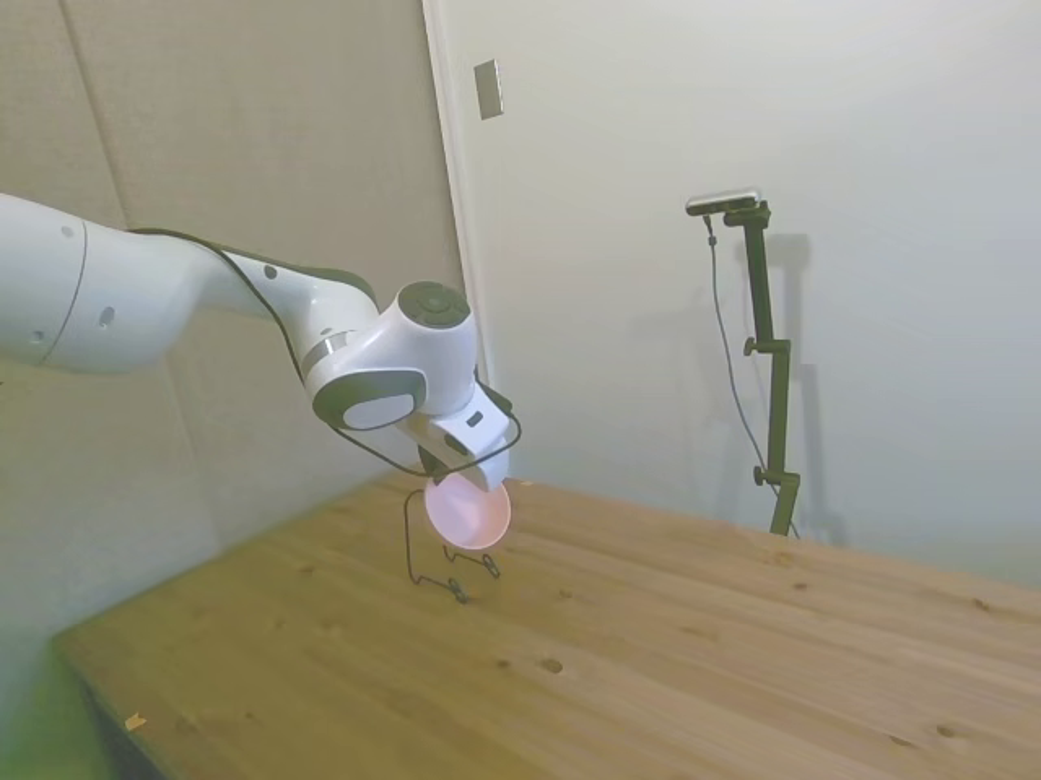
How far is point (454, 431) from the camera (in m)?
0.701
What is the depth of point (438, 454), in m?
0.788
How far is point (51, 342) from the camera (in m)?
0.421
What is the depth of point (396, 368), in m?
0.611
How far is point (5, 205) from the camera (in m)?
0.403
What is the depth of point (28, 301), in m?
0.401
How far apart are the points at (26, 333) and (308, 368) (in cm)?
23.6
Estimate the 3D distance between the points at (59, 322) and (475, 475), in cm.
44.6
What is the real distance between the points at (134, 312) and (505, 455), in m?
0.413
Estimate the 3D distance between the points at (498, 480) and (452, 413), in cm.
11.4
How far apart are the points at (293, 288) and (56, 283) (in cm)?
23.9
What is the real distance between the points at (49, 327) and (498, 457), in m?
0.442
